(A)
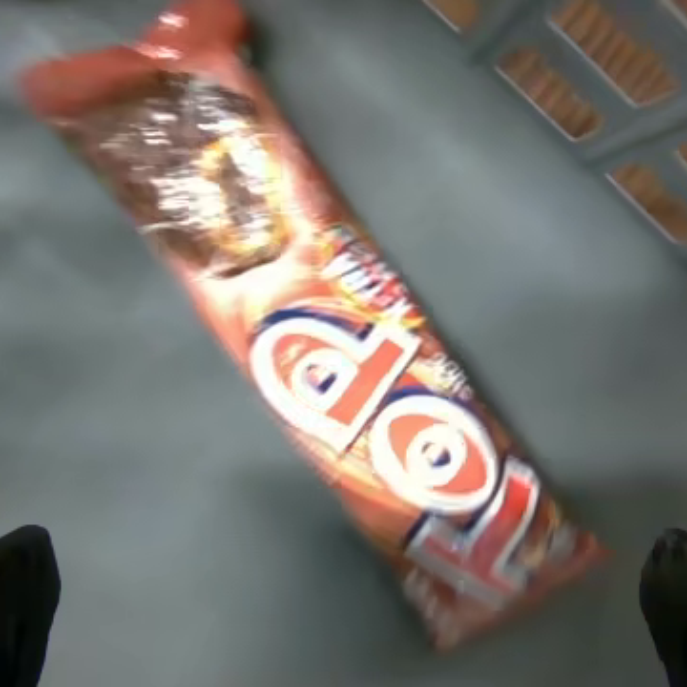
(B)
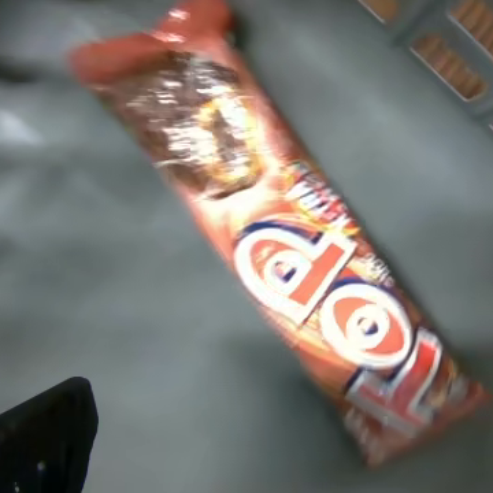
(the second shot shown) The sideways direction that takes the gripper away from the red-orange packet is right.
